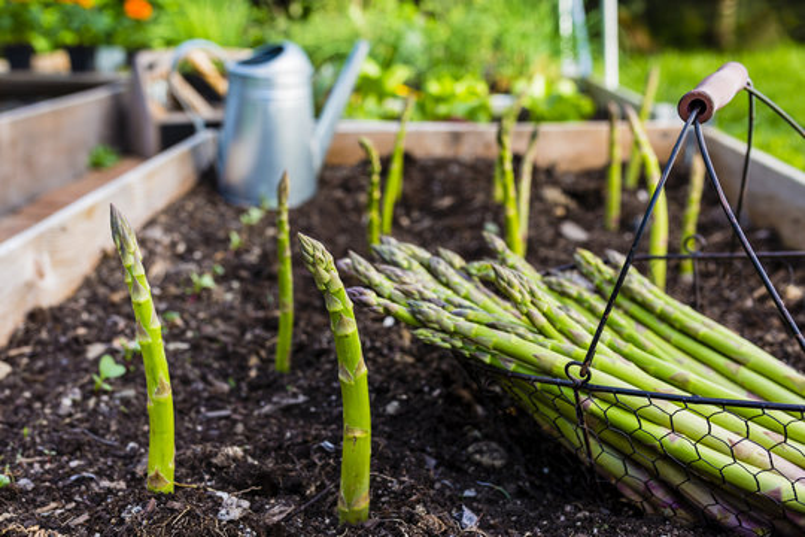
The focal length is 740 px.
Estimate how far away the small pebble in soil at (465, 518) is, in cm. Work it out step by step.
Edges: (458, 511), (476, 528)
Physical size ≈ 4.5 cm
Apparent size = sqrt((476 - 458)^2 + (528 - 511)^2) = 25 px
Depth = focal length * physical size / apparent size = 740 * 4.5 / 25 = 133.2 cm
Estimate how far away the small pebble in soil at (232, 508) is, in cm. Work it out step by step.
Edges: (218, 508), (249, 507)
Physical size ≈ 5.5 cm
Apparent size = sqrt((249 - 218)^2 + (508 - 507)^2) = 31 px
Depth = focal length * physical size / apparent size = 740 * 5.5 / 31 = 131.3 cm
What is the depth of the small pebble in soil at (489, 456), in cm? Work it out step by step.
Edges: (466, 450), (508, 457)
Physical size ≈ 8.5 cm
Apparent size = sqrt((508 - 466)^2 + (457 - 450)^2) = 43 px
Depth = focal length * physical size / apparent size = 740 * 8.5 / 43 = 146.3 cm
